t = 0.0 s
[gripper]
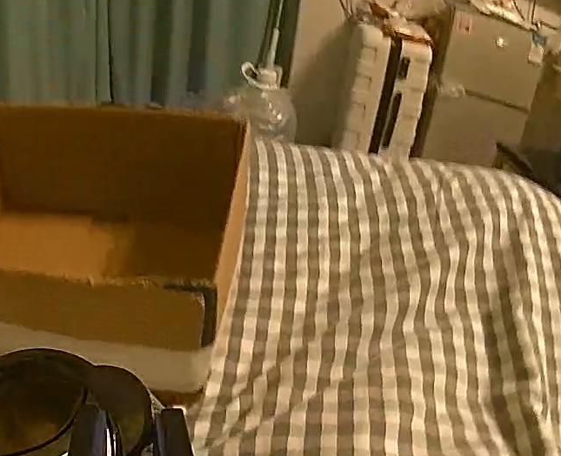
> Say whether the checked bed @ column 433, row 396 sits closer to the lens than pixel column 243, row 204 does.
yes
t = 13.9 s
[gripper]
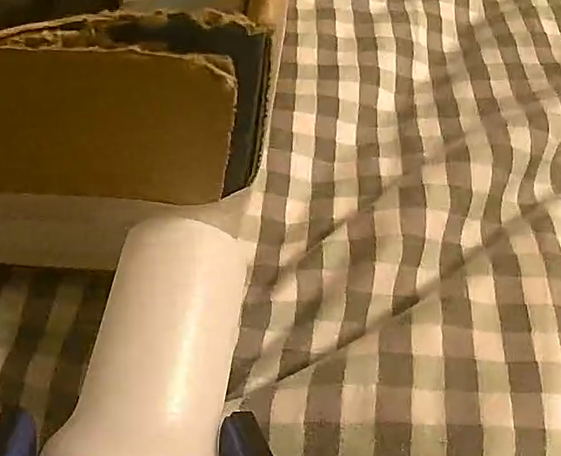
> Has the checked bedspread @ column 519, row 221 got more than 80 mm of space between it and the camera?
yes
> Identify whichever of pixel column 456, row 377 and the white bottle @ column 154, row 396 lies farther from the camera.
pixel column 456, row 377
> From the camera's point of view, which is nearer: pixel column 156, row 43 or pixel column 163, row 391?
pixel column 156, row 43
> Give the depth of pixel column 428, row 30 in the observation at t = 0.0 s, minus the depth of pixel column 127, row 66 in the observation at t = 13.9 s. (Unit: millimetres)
1629 mm
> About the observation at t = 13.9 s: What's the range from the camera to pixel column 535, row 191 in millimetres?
170 mm
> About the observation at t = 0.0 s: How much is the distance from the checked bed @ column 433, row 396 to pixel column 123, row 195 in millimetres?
261 mm
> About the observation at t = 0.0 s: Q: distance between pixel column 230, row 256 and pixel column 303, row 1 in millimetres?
1854 mm
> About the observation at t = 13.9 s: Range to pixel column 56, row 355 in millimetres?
133 mm
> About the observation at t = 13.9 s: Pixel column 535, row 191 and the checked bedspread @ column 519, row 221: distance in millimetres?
18 mm
